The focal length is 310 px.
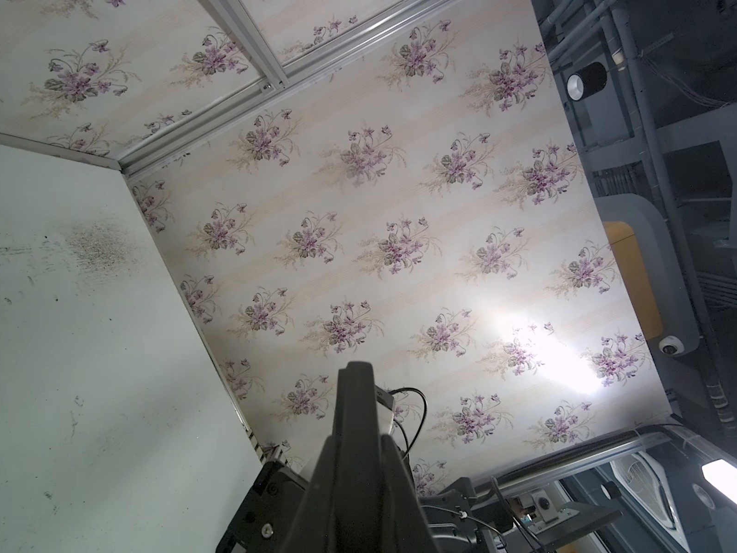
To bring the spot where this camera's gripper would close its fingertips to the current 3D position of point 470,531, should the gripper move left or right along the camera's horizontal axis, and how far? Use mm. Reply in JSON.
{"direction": "right", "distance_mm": 136}

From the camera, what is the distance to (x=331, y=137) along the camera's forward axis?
705mm

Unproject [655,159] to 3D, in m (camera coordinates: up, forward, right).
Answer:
(0.689, 1.994, 1.798)

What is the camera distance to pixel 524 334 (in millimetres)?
774

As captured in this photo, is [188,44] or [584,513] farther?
[584,513]

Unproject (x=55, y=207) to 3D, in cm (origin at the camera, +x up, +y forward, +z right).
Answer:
(10.3, 47.3, -49.5)

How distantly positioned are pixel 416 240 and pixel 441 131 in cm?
23.6

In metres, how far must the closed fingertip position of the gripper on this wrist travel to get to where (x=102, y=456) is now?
0.503

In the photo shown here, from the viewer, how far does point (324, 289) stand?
763mm

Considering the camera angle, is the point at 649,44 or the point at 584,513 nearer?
the point at 584,513

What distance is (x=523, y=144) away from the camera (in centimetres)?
71.1

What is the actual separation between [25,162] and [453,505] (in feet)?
2.558

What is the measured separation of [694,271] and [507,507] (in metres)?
2.412

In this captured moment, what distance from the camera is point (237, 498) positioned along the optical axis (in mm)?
611

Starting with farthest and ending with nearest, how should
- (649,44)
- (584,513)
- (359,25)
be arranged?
(649,44), (584,513), (359,25)

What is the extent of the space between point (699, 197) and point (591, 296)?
207.7 cm

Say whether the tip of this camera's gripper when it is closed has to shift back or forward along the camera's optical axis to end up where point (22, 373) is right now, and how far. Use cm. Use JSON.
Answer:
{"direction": "forward", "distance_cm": 26.4}

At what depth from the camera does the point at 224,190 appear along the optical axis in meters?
0.724

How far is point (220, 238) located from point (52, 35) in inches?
16.35

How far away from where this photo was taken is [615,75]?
2033 mm

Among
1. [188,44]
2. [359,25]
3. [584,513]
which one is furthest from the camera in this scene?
[584,513]

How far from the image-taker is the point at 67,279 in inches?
17.68

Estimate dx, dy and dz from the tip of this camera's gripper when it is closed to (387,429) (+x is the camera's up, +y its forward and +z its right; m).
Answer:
(-0.052, 0.128, 0.017)

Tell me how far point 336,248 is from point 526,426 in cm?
63.8

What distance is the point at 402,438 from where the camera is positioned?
80.9cm

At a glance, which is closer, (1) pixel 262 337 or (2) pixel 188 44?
(2) pixel 188 44

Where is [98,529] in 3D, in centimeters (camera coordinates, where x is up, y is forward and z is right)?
(-29.1, 37.5, -33.3)
